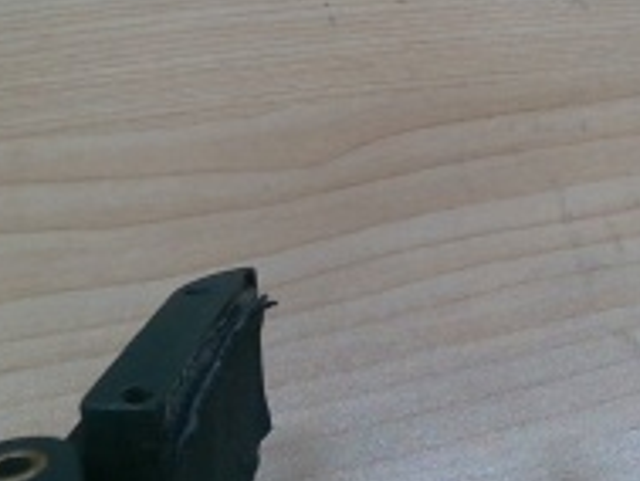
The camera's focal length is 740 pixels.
From the viewpoint of this shot, is the point at 397,221 under 9 centimeters away?
a: Yes b: No
Answer: b
Less than 40 centimeters between the lens and the point at 397,120?
a: No b: Yes
Answer: b
Quick one: depth of the point at 607,116?
a: 16.6 centimeters b: 34.6 centimeters c: 8.0 centimeters d: 71.9 centimeters
Answer: a
Is the point at 590,160 more distant from the camera than 8.3 centimeters?
a: Yes b: No
Answer: a
what depth is the point at 479,208 at
a: 15.5 centimeters b: 27.1 centimeters
Answer: a
what's the real distance the point at 397,120 to the point at 590,160
a: 8.7 centimeters b: 2.3 centimeters c: 4.5 centimeters
Answer: c
